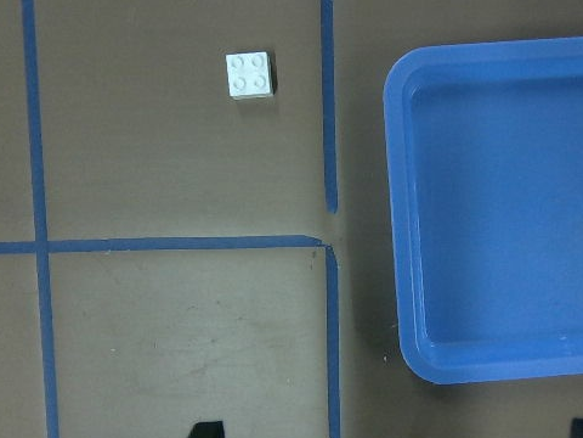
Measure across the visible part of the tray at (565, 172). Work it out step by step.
Actual span ≈ 26.3 cm
Edge pixels: (561, 39), (582, 372)
Apparent span = √((582 - 561)² + (372 - 39)²) = 334 px
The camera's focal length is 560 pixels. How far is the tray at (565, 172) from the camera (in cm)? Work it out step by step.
Depth = focal length · actual span / apparent span = 560 · 26.3 / 334 = 44.1 cm
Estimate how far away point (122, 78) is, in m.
0.458
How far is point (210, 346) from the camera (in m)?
0.477
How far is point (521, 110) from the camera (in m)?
0.466
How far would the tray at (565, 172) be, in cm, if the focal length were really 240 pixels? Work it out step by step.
Depth = focal length · actual span / apparent span = 240 · 26.3 / 334 = 18.9 cm
